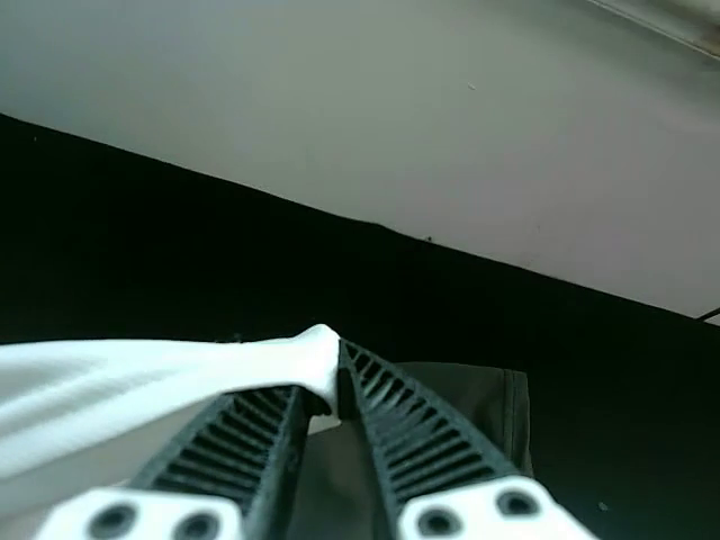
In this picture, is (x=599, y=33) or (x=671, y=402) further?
(x=671, y=402)

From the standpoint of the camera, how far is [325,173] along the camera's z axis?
16.39 inches

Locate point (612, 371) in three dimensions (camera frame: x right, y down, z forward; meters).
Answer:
(0.222, 0.094, 0.441)

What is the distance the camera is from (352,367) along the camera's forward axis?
0.12 m

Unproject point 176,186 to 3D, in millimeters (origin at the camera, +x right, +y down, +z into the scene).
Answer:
(-146, -63, 420)

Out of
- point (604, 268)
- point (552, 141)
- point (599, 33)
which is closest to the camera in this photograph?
point (599, 33)

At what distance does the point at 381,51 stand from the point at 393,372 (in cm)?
25.6

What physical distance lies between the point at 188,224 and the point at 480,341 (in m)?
0.25

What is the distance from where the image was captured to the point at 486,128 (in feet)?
1.17

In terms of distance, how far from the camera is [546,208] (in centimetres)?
41.4

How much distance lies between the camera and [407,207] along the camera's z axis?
1.433ft

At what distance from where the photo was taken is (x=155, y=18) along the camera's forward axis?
0.32 m

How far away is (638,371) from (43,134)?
0.54m

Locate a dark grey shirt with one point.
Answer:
(482, 403)

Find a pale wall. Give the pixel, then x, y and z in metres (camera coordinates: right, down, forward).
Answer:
(339, 113), at (-0.011, -0.107, 0.364)

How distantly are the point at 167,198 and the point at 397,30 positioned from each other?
0.733 ft

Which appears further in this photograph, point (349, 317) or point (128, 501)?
point (349, 317)

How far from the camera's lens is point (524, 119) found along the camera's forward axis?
0.35 meters

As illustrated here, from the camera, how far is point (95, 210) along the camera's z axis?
0.39 metres
